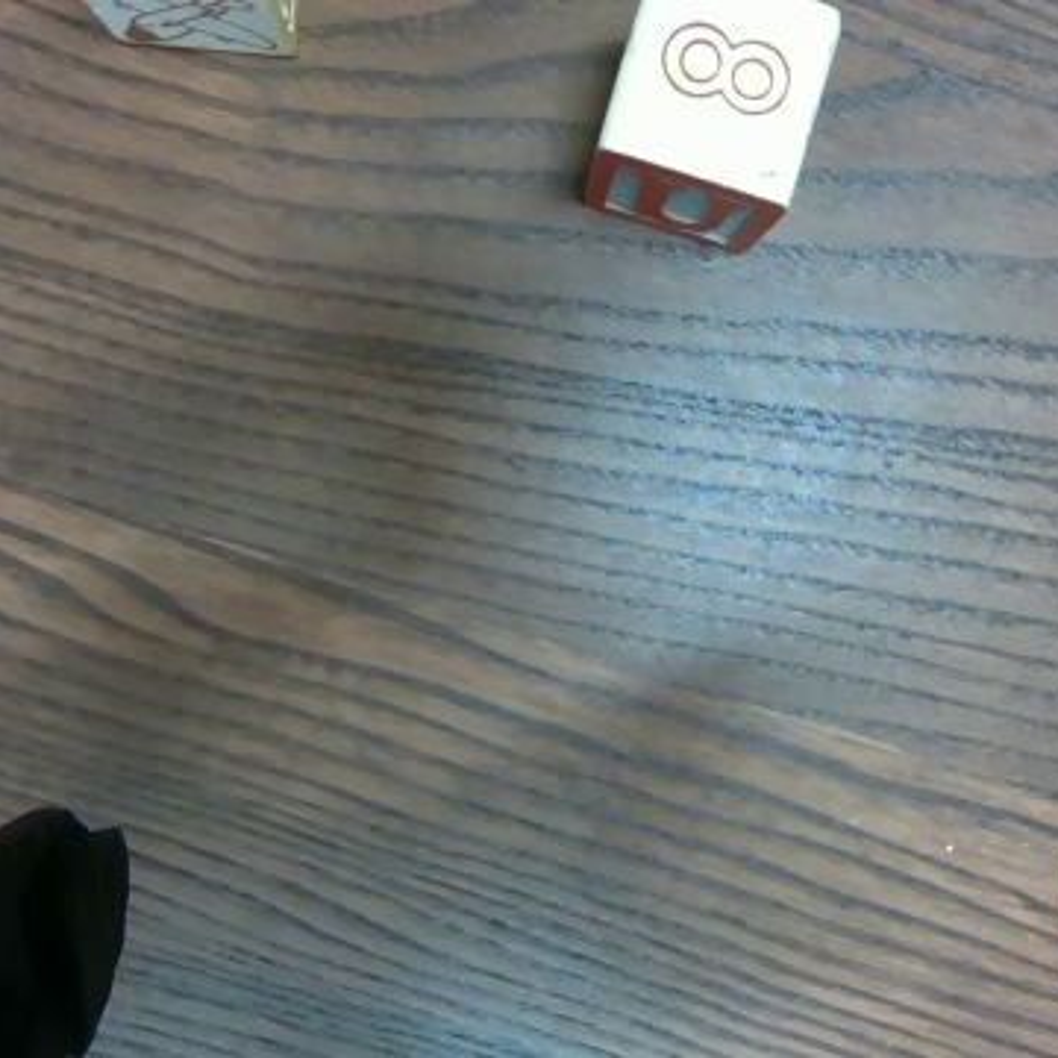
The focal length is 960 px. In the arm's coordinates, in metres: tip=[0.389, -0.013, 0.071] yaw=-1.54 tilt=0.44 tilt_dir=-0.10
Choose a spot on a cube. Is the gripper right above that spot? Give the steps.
Cube: pixel (724, 69)
Spot straight below the gripper: (530, 712)
Offset right in the picture ≈ 0.027 m
Offset up in the picture ≈ 0.102 m
Picture right, in the arm's axes = (cos(yaw), sin(yaw)) = (cos(-1.54), sin(-1.54)) = (0.031, -1.000)
Picture up, in the arm's axes = (-sin(yaw), cos(yaw)) = (1.000, 0.031)
Move = offset right × picture right + offset up × picture up = 0.027 × (0.031, -1.000) + 0.102 × (1.000, 0.031) = (0.103, -0.024) m
Target = tip + move = (0.389, -0.013) + (0.103, -0.024) = (0.492, -0.037) m
Distance to move = √(0.103² + (-0.024)²) = 0.106 m
Lined up (within 0.02 m)? 0.106 ≥ 0.02, so no
